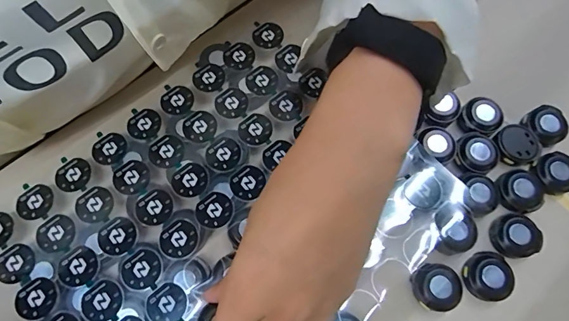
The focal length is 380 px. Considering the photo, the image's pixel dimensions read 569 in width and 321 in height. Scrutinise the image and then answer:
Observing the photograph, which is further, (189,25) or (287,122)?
(287,122)

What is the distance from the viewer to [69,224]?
24.6cm

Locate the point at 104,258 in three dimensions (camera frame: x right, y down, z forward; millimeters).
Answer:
(-115, 63, 241)

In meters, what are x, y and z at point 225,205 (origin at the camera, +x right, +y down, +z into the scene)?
(-0.040, 0.030, 0.252)

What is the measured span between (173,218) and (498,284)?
0.21 metres

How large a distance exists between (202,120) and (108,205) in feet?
0.28

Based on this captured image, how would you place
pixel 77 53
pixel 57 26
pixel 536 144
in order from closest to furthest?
pixel 57 26 < pixel 77 53 < pixel 536 144

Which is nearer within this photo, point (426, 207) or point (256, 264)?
point (256, 264)

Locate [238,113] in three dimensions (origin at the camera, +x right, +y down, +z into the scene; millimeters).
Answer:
(-33, -34, 275)

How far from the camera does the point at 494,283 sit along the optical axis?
243mm

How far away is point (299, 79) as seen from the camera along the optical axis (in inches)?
11.17

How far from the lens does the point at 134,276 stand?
0.24 metres

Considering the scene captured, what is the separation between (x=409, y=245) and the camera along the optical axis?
0.24m

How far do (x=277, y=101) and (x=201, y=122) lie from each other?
0.06 meters

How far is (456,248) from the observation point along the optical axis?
9.74 inches

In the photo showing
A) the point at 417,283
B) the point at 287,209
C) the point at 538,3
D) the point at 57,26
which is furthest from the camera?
the point at 538,3

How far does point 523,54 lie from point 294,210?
638 millimetres

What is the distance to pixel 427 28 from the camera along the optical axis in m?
0.19

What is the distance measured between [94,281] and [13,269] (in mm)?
50

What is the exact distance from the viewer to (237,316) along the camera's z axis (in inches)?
6.94

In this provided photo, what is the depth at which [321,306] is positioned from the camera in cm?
18.1

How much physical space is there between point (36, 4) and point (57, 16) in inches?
0.66

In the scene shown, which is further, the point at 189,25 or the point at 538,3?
the point at 538,3
